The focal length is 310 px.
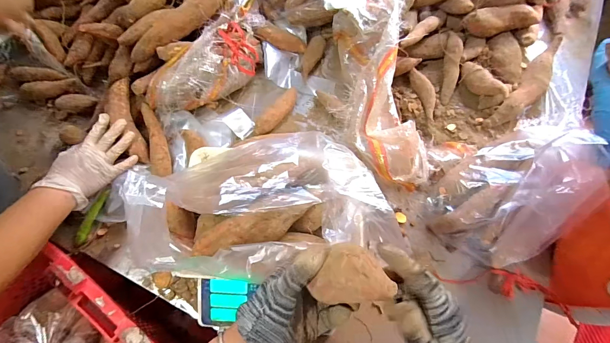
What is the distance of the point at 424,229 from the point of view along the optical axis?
603 mm

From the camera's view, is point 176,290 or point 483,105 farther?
point 483,105

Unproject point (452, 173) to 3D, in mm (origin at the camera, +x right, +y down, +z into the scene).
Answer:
(273, 4, 578)

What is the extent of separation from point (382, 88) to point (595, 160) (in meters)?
0.338

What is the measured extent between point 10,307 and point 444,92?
1.069 meters

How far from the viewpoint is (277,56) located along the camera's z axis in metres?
0.718

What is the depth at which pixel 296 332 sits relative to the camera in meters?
0.310

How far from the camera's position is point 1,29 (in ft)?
1.672

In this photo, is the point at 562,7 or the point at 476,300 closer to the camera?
the point at 476,300

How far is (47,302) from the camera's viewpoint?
637 millimetres

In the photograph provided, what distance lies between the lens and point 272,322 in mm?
282

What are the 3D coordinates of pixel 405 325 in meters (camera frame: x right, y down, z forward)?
(0.086, 0.132, 0.267)

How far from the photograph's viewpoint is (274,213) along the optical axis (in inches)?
16.03

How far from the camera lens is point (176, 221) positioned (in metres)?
0.444

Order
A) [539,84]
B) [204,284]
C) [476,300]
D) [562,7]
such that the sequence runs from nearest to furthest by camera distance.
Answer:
[204,284]
[476,300]
[539,84]
[562,7]

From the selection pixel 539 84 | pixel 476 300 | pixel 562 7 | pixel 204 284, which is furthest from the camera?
pixel 562 7

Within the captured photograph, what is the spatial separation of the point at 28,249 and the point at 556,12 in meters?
1.187

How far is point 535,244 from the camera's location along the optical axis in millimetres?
520

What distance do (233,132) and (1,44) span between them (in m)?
0.549

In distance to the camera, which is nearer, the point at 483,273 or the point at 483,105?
the point at 483,273

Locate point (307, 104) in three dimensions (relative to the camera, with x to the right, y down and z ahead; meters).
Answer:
(0.006, -0.153, 0.709)

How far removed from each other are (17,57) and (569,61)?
1295 mm

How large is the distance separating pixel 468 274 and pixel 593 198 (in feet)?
0.746
